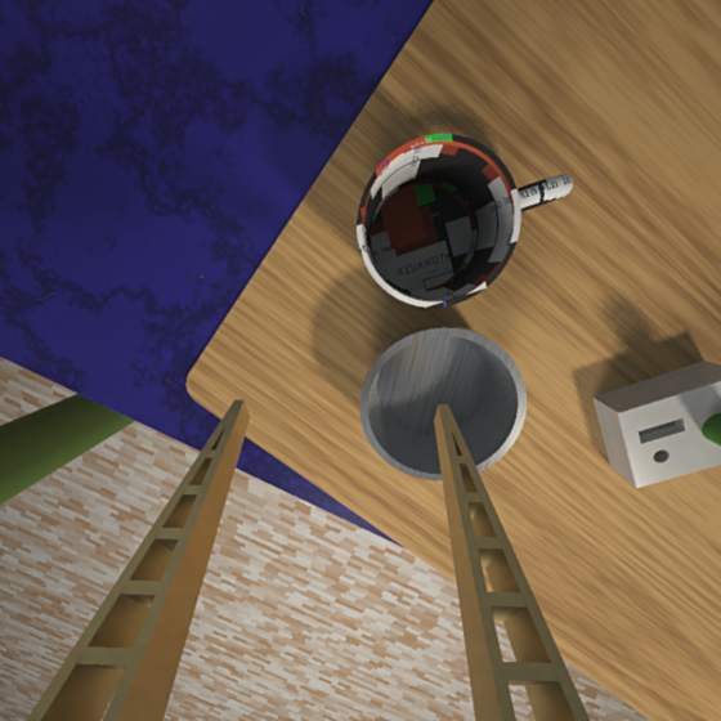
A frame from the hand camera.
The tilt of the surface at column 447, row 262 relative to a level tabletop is 0 deg.
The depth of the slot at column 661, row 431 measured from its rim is 8 mm.
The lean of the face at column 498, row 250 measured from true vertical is 1 deg.
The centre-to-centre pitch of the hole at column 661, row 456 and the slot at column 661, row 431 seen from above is 18 mm.
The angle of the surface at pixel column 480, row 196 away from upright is 2 deg.
